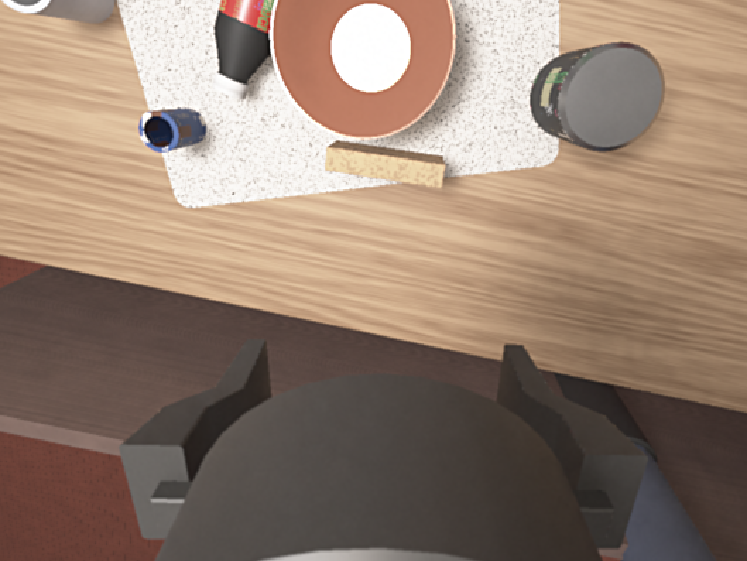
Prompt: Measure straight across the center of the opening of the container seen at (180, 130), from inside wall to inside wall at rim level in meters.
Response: around 0.027m

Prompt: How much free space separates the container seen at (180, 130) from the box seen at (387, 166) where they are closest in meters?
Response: around 0.130m

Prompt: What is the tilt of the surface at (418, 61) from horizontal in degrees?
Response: around 60°

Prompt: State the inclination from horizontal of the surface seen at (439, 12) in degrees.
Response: around 68°

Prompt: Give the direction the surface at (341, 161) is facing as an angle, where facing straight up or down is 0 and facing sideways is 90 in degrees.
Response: around 0°

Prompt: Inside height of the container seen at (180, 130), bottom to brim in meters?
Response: around 0.054m

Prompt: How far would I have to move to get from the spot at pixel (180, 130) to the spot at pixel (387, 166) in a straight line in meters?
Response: around 0.186m

